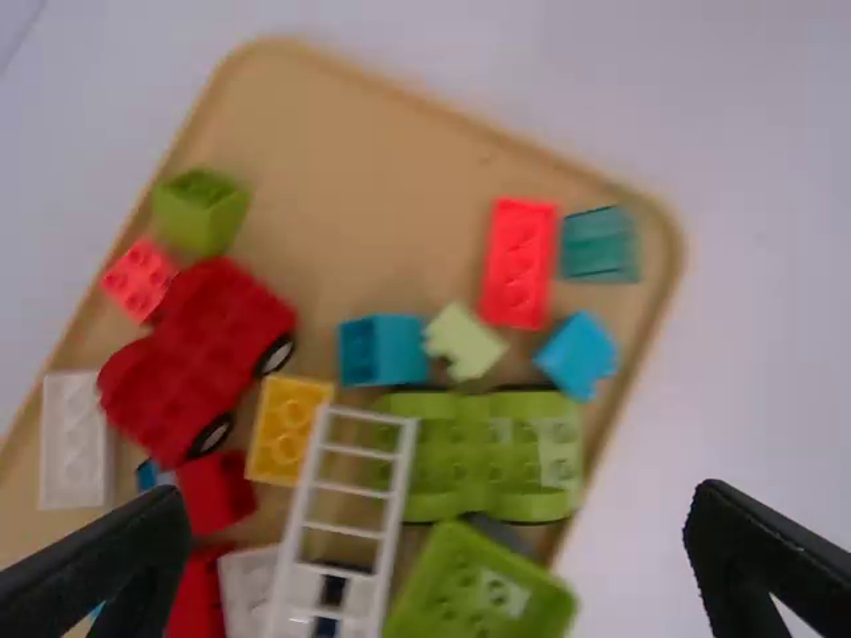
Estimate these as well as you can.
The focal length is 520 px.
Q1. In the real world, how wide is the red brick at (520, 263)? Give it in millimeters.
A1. 33 mm

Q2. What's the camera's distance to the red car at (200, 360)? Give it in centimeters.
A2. 24.1 cm

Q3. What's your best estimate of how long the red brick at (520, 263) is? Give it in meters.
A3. 0.065 m

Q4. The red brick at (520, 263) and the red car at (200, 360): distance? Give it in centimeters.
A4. 15.8 cm

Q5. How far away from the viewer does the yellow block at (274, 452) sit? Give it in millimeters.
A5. 235 mm

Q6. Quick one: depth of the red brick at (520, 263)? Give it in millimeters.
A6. 252 mm

